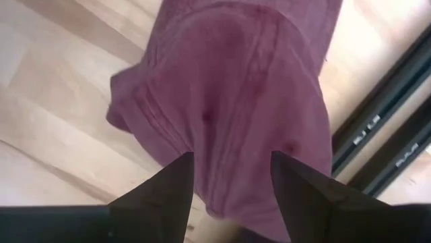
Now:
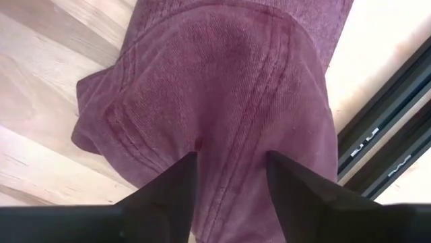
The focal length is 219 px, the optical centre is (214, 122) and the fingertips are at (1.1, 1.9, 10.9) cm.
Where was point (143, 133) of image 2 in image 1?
[161, 107]
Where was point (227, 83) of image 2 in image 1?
[227, 65]
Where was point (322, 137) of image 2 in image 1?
[311, 111]
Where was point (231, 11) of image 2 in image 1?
[230, 10]
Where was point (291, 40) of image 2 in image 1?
[280, 29]
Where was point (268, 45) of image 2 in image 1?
[259, 33]
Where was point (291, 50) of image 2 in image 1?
[279, 37]
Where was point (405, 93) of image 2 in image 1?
[403, 80]
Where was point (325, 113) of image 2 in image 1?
[313, 90]
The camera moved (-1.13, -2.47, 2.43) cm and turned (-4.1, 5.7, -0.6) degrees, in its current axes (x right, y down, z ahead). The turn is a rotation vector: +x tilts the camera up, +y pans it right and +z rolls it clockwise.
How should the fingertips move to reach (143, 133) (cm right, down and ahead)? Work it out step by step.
Match in image 1: (161, 107)
Lens distortion: small
Corrected for the turn = (161, 107) rotated by (4.1, -5.7, 0.6) degrees = (137, 90)
Disparity in y = 90 - 133 = -43 px
Pixels from centre = 90 - 122 = -32 px
Depth = (focal length * move down - pixels from centre * move ahead) / disparity = (219 * (-2.47) - (-32) * 2.43) / (-43) = (-540.93 - (-77.76)) / (-43) = -463.17 / (-43) = 10.8 cm
Right of the camera = (x - centre x) * depth / focal length = (143 - 214) * 10.8 / 219 = -3.5 cm
Down from the camera = (y - centre y) * depth / focal length = (133 - 122) * 10.8 / 219 = 0.5 cm
Offset = (right, down, depth) - fingertips = (-3.5, 0.5, 10.8) - (1.1, 1.9, 10.9) = (-4.6, -1.4, -0.1) cm
Between the fingers? maybe
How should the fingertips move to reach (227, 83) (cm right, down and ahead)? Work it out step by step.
Match in image 1: (227, 65)
Lens distortion: small
Corrected for the turn = (227, 65) rotated by (4.1, -5.7, 0.6) degrees = (206, 48)
Disparity in y = 48 - 83 = -35 px
Pixels from centre = 48 - 122 = -74 px
Depth = (focal length * move down - pixels from centre * move ahead) / disparity = (219 * (-2.47) - (-74) * 2.43) / (-35) = (-540.93 - (-179.82)) / (-35) = -361.11 / (-35) = 10.3 cm
Right of the camera = (x - centre x) * depth / focal length = (227 - 214) * 10.3 / 219 = 0.6 cm
Down from the camera = (y - centre y) * depth / focal length = (83 - 122) * 10.3 / 219 = -1.8 cm
Offset = (right, down, depth) - fingertips = (0.6, -1.8, 10.3) - (1.1, 1.9, 10.9) = (-0.5, -3.7, -0.6) cm
Between the fingers? no
